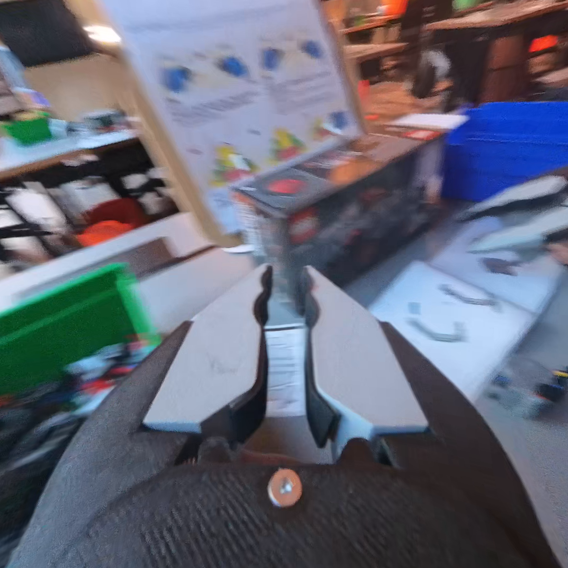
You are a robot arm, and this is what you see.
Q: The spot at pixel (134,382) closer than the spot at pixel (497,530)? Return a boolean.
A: False
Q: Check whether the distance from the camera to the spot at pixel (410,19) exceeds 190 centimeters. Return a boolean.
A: True
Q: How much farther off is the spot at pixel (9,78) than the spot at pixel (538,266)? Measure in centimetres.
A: 130.1
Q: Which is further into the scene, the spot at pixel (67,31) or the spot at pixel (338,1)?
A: spot at pixel (338,1)
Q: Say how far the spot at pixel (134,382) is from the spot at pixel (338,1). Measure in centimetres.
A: 525.9
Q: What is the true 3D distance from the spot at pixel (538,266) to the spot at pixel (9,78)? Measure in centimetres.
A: 256.1
